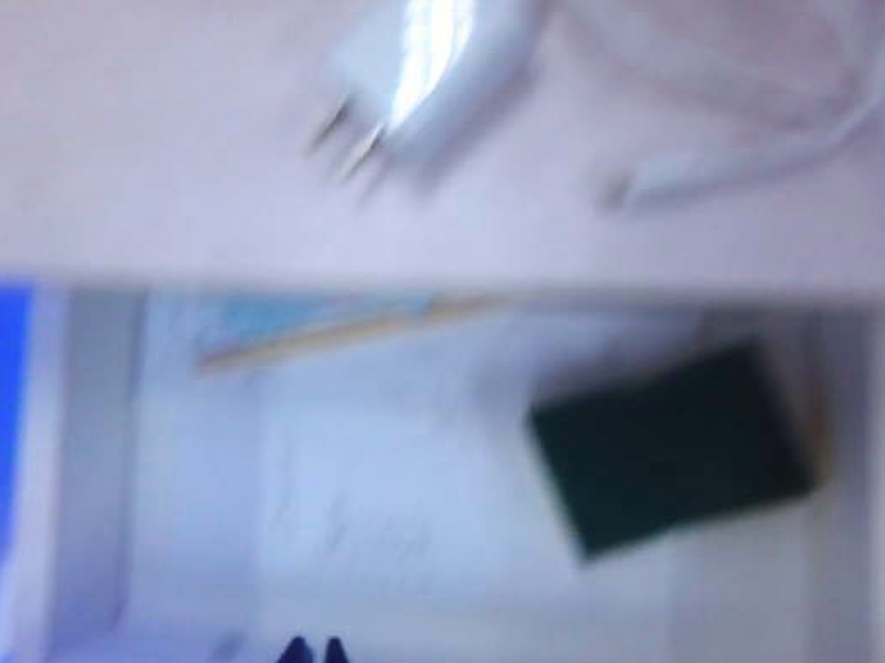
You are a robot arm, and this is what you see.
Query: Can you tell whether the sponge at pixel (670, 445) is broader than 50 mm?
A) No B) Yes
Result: B
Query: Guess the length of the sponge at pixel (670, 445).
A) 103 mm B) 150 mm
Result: A
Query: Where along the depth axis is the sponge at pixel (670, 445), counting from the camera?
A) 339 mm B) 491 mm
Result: A
